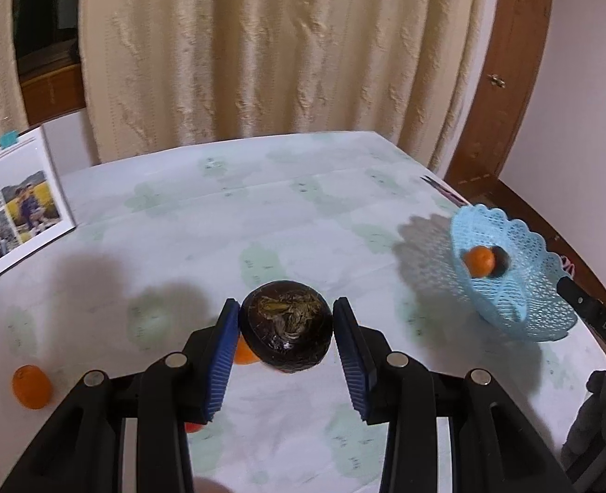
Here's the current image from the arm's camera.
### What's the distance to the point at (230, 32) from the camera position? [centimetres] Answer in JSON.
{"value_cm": 46}

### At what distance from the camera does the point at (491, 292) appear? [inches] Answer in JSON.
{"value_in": 12}

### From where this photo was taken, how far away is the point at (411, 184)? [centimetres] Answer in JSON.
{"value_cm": 45}

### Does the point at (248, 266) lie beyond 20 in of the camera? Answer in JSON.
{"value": false}

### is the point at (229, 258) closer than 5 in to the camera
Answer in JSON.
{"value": false}

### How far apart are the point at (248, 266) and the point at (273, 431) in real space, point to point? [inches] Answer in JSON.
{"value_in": 6}

